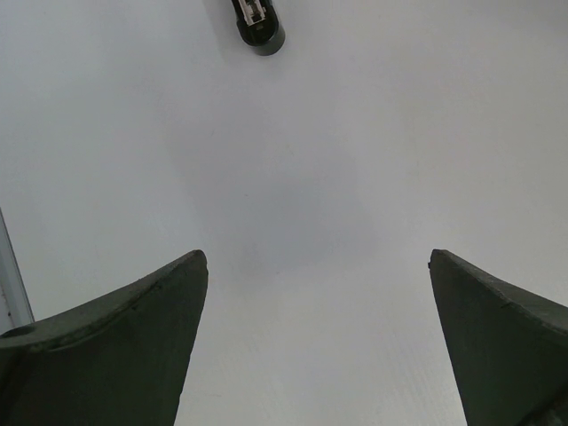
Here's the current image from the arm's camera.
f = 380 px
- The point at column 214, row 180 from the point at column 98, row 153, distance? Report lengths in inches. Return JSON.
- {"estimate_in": 3.9}
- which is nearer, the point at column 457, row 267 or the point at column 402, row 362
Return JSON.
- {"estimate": "point at column 457, row 267"}
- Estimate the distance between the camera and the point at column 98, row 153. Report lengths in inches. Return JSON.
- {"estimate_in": 12.2}
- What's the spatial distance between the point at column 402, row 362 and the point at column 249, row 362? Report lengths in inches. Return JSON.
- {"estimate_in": 4.0}
